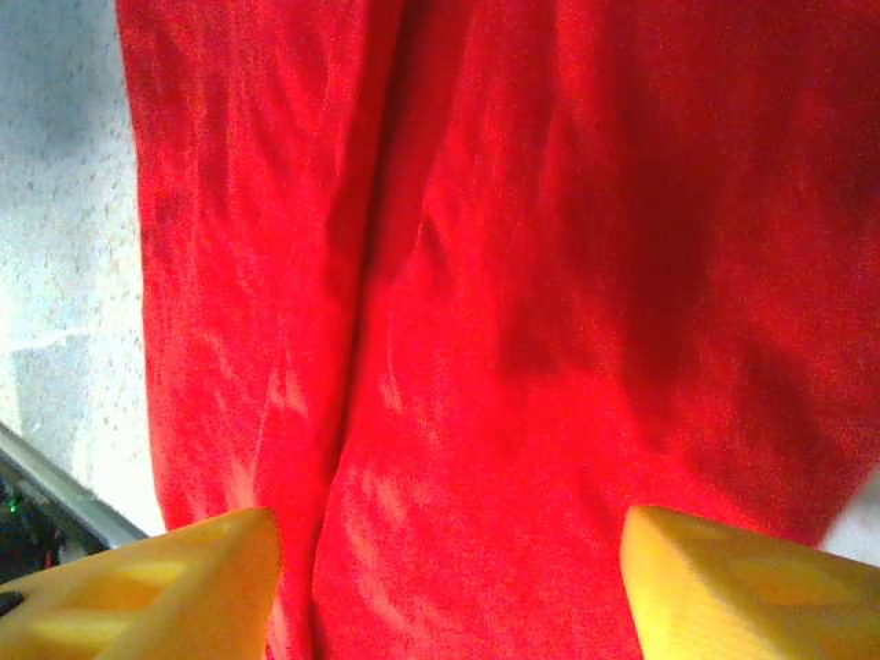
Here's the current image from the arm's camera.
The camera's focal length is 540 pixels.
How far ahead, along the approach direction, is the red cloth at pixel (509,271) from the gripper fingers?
Roughly 0.033 metres ahead of the tips.

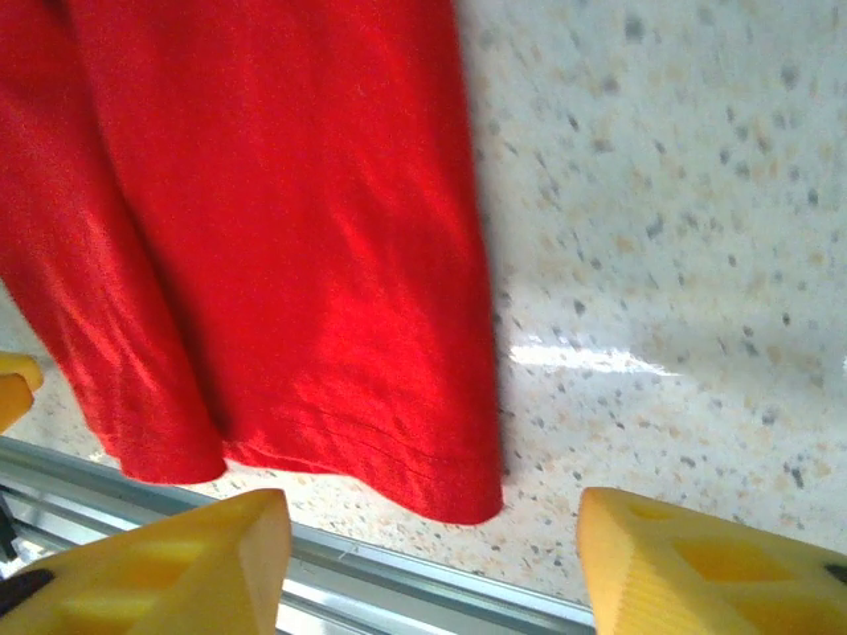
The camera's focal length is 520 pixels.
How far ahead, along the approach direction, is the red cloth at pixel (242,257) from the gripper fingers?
Roughly 0.073 metres ahead of the tips.

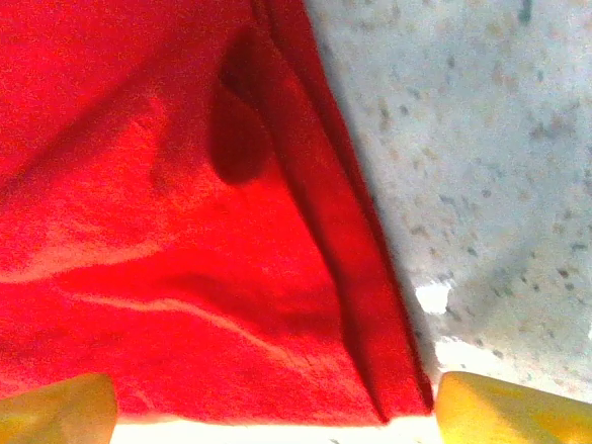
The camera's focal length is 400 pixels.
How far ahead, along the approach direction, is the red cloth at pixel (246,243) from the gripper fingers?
Roughly 0.031 metres ahead of the tips.

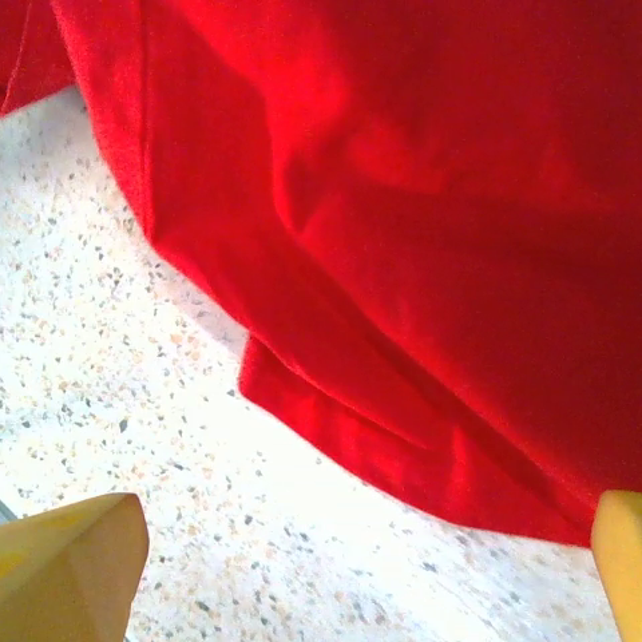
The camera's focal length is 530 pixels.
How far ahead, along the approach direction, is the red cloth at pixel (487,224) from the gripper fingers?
Roughly 0.081 metres ahead of the tips.

